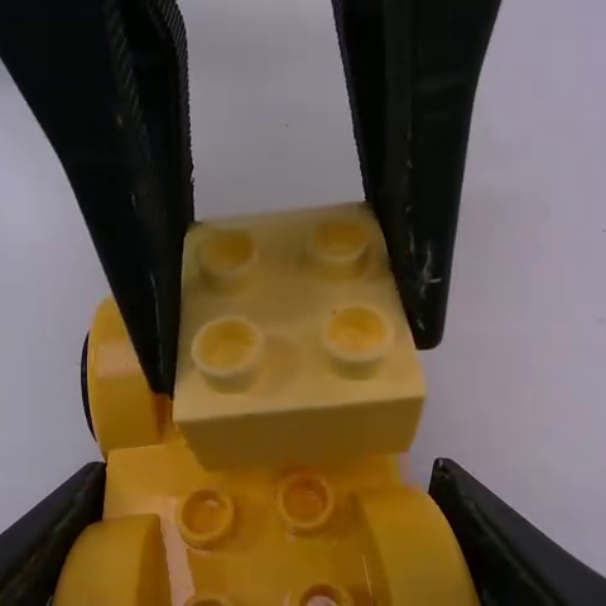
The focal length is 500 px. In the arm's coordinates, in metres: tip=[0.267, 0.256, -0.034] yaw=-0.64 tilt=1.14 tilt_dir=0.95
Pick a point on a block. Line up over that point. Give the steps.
Block: at (293, 322)
Where the gripper would land: (274, 490)
Error right in the image ≈ 0.005 m
Error up in the image ≈ 0.010 m
Image right, in the arm's axes = (cos(yaw), sin(yaw)) = (cos(-0.64), sin(-0.64)) = (0.802, -0.597)
Image up, in the arm's axes = (-sin(yaw), cos(yaw)) = (0.597, 0.802)
Move = error right × image right + error up × image up = 0.005 × (0.802, -0.597) + 0.010 × (0.597, 0.802) = (0.010, 0.005) m
Goal = tip + move = (0.267, 0.256) + (0.010, 0.005) = (0.277, 0.261) m
Length of the move = √(0.010² + 0.005²) = 0.011 m
Lined up before moving (within 0.02 m)? 0.011 < 0.02, so yes
